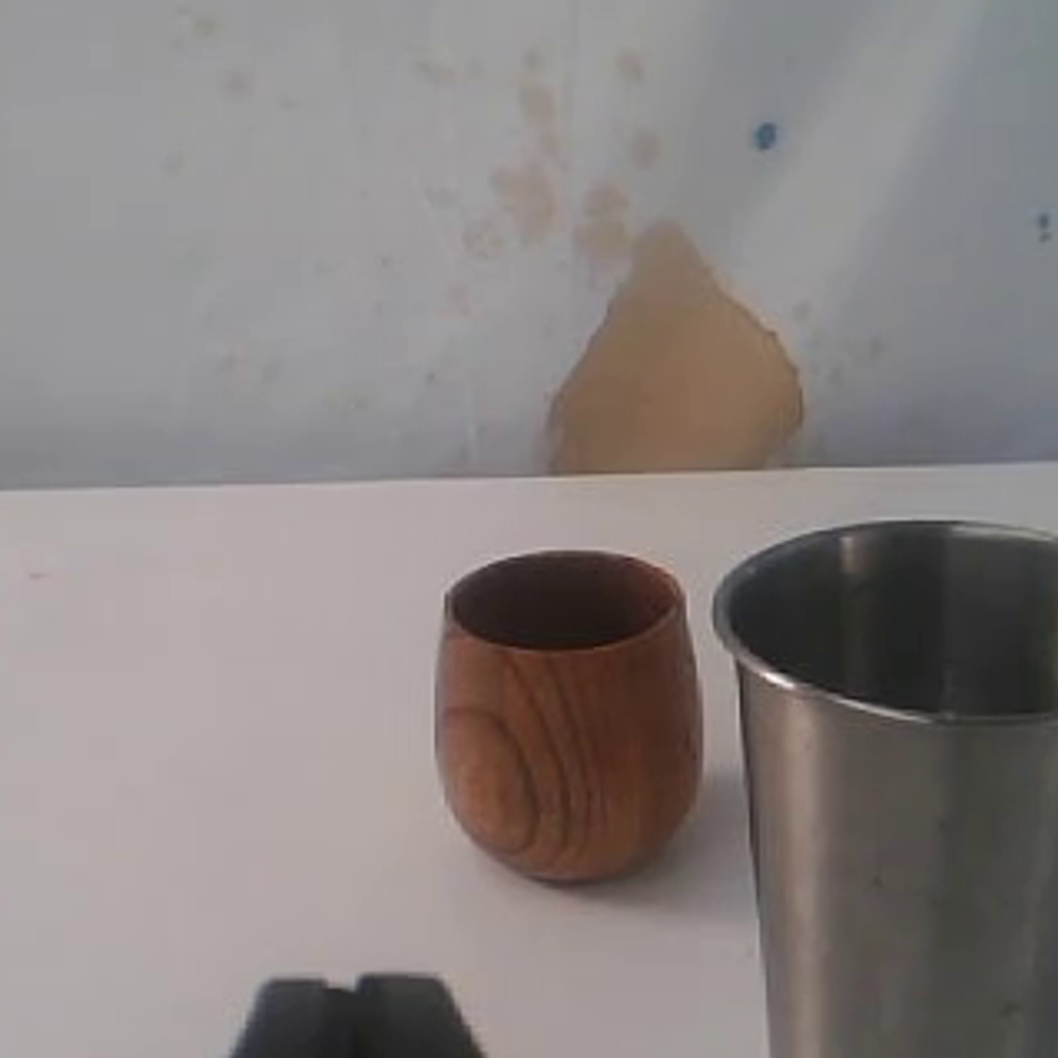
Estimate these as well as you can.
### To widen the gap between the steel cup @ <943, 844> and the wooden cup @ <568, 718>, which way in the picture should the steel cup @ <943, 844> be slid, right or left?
right

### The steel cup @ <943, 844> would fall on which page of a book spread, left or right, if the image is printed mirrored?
left

